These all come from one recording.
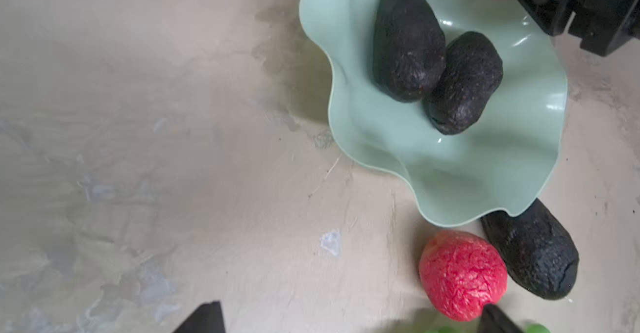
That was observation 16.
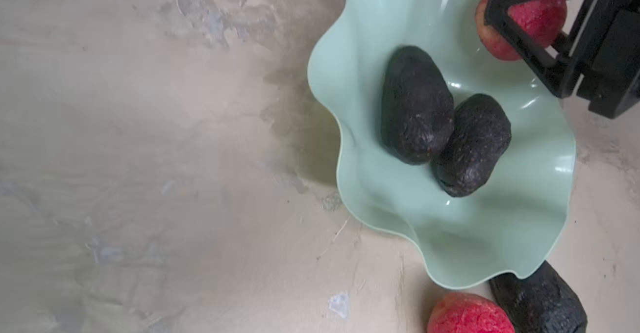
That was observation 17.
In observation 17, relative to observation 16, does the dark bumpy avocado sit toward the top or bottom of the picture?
bottom
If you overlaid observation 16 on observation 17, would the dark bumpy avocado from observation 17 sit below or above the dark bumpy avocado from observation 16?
below
